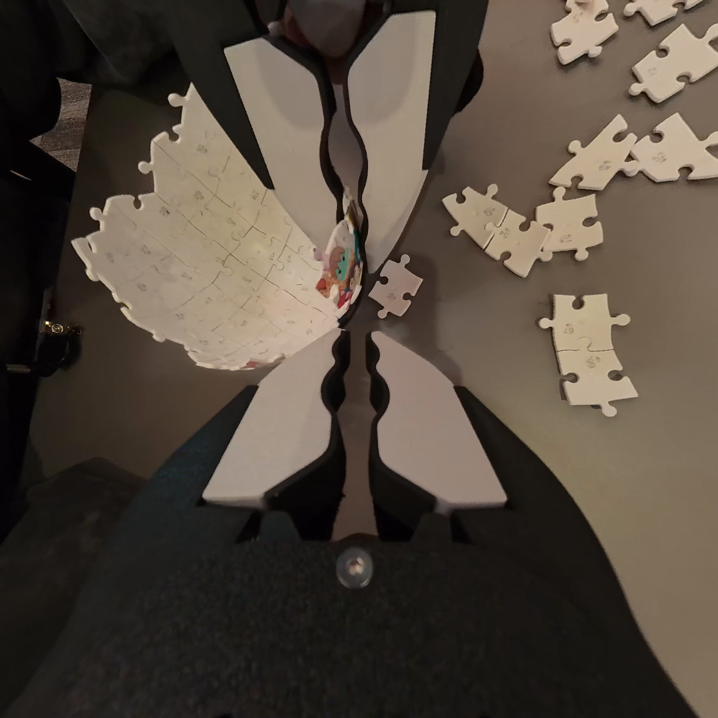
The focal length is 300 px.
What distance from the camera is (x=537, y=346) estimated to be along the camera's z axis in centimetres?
16.5

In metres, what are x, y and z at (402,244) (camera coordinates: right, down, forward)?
(0.028, -0.074, 0.195)

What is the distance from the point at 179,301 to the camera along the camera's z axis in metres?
0.178

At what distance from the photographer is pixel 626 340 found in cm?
15.2

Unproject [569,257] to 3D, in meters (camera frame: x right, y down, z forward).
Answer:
(0.114, -0.055, 0.163)

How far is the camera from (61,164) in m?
0.455

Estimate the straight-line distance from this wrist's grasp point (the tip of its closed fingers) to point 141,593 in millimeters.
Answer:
111

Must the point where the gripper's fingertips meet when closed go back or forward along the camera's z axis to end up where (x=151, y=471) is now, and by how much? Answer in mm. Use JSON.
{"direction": "forward", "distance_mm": 113}

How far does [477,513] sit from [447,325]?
0.442 ft

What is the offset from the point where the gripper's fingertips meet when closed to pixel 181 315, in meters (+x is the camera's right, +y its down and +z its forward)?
(-0.103, -0.015, 0.033)

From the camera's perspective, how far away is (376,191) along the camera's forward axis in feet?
0.395

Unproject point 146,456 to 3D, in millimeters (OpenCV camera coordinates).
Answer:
(-182, 84, 259)

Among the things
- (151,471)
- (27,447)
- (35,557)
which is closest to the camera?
(35,557)

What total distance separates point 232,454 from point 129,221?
15.9 centimetres

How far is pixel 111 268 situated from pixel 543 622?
0.201 m

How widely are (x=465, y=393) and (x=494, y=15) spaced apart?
9.63 inches

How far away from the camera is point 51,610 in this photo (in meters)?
0.185

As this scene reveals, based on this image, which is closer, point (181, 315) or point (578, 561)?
point (578, 561)

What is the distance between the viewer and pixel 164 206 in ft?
0.568

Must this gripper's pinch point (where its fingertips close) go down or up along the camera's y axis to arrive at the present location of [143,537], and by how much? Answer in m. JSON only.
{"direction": "down", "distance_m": 0.044}

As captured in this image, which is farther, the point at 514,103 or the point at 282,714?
the point at 514,103

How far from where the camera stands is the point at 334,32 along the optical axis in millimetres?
103

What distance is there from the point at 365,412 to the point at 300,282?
99mm

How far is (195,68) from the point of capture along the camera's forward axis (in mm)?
94

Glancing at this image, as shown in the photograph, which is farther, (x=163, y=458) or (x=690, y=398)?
(x=163, y=458)

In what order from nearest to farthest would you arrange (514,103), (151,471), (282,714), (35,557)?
(282,714) → (514,103) → (35,557) → (151,471)

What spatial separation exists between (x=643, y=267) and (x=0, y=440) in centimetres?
53.7
